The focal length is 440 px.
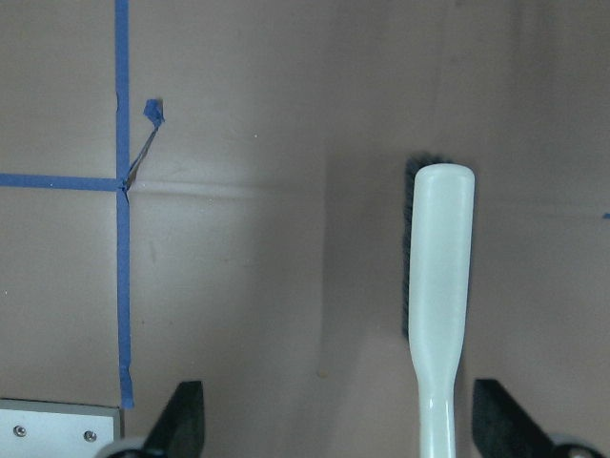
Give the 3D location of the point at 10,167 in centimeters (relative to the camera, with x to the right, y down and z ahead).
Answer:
(-23.4, -5.0, 34.7)

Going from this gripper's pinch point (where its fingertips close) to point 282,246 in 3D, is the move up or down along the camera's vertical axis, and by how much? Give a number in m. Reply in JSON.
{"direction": "up", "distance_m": 0.045}

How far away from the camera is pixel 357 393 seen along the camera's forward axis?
0.37 m

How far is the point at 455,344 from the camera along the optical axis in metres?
0.31

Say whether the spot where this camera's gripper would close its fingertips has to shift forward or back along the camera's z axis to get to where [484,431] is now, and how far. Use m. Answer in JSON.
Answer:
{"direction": "back", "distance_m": 0.025}

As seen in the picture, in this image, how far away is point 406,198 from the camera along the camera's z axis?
341 mm

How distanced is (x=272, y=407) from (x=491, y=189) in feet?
0.82

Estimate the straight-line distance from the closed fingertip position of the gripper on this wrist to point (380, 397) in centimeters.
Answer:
23.0

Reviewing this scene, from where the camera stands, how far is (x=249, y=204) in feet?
1.14

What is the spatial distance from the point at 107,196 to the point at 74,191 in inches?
1.03

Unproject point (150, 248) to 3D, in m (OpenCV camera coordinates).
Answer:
(-0.126, 0.014, 0.355)

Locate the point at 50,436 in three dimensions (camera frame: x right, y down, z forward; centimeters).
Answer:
(-22.0, 17.6, 37.7)

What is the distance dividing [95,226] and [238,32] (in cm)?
18.7

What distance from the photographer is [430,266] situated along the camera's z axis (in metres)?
0.29

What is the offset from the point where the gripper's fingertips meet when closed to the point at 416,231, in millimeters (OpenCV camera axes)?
(61, -57, 135)

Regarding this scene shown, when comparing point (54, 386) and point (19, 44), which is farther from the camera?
point (54, 386)

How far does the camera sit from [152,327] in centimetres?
36.6

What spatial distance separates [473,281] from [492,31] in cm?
18.7

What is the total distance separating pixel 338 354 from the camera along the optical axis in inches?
14.35

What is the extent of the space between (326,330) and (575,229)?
20.9 centimetres

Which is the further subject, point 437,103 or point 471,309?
point 471,309

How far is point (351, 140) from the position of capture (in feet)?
1.10

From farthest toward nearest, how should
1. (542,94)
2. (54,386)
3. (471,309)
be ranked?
(54,386), (471,309), (542,94)

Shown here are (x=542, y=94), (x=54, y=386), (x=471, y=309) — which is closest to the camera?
(x=542, y=94)

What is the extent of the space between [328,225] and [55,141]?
8.73 inches

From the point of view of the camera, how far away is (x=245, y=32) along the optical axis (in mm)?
325

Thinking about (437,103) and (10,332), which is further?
(10,332)
